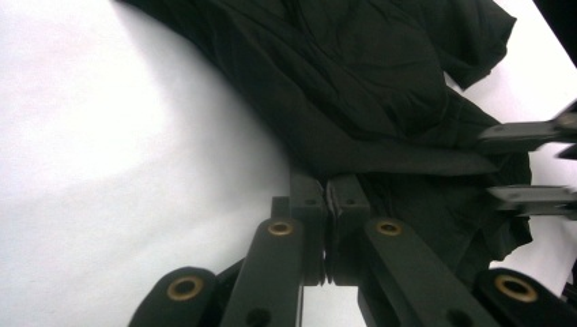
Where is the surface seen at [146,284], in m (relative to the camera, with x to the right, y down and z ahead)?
(-0.050, 0.042, 0.103)

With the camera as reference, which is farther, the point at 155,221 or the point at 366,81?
the point at 366,81

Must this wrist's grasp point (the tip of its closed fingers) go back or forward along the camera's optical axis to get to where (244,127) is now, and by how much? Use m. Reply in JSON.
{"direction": "forward", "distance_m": 0.026}

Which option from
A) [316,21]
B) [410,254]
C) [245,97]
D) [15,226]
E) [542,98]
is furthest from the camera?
[542,98]

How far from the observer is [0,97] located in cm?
9.9

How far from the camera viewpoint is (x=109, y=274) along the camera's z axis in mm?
98

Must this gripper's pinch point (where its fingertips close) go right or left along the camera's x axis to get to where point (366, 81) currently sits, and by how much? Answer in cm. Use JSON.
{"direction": "right", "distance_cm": 3.4}

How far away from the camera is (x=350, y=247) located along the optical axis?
0.079m

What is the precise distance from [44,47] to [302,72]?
0.327 feet

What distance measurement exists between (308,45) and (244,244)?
0.097 m

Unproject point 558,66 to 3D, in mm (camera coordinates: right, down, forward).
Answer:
(351, -127, 382)

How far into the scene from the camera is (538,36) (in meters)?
0.378

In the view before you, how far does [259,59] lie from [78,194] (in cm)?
8.2

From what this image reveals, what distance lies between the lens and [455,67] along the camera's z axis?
0.235 meters

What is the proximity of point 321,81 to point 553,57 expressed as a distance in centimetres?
42.2

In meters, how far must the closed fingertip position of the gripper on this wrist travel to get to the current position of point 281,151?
0.036

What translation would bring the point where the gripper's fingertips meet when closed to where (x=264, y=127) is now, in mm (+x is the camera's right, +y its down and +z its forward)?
(-21, -25, 31)

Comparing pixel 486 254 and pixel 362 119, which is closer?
pixel 362 119

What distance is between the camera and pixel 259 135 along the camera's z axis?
142 mm

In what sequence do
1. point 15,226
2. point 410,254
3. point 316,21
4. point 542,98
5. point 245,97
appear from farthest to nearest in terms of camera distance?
point 542,98 → point 316,21 → point 245,97 → point 15,226 → point 410,254

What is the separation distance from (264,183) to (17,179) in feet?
0.285

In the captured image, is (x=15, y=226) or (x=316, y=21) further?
(x=316, y=21)

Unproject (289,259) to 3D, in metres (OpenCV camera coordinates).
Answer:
(0.000, 0.020, 0.061)

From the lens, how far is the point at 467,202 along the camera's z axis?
0.578 ft

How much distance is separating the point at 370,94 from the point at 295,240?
0.117 metres

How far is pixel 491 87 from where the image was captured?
10.81 inches

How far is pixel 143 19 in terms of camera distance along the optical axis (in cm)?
13.1
